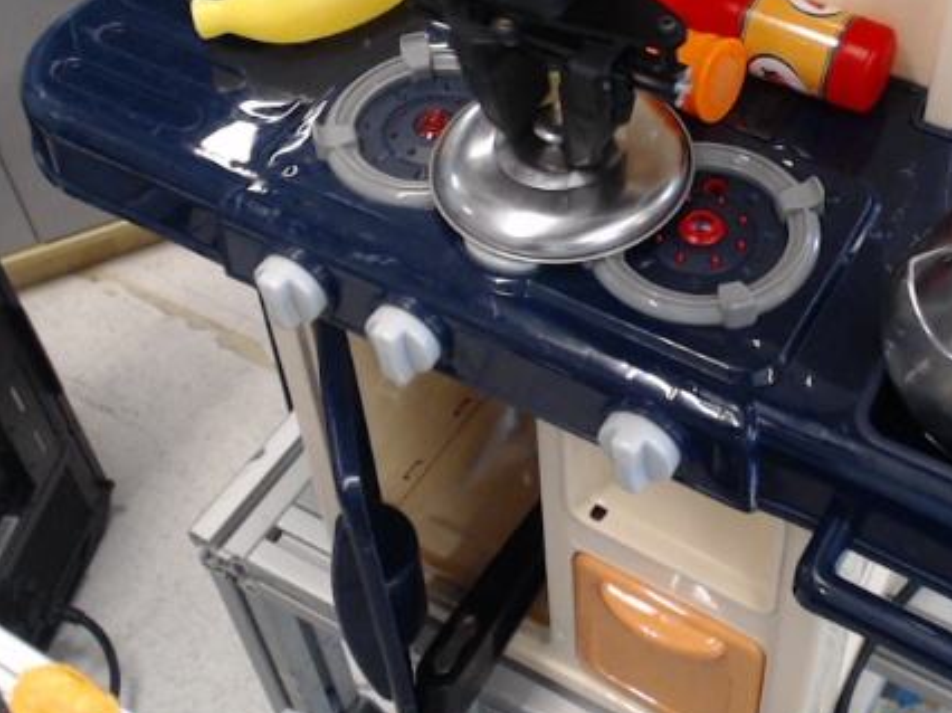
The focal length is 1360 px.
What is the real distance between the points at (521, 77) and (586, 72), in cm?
5.3
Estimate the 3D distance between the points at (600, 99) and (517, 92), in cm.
5.1
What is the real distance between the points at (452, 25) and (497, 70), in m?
0.022
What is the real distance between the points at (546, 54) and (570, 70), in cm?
2.0
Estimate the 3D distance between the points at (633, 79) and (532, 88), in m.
0.062
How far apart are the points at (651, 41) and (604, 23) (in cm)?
1.5
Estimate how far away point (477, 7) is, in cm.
43.1
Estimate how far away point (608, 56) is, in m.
0.414
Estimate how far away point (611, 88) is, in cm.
42.0
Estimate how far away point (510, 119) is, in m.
0.464
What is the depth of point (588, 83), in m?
0.417
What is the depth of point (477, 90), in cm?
45.1
